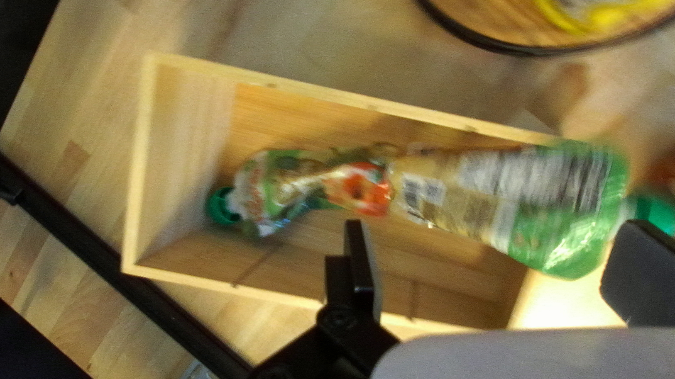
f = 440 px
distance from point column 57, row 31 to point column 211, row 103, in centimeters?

Approximately 20.3 cm.

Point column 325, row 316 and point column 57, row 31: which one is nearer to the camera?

Point column 325, row 316 is closest.

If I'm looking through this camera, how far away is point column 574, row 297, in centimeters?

Roughly 35.6 cm from the viewpoint.

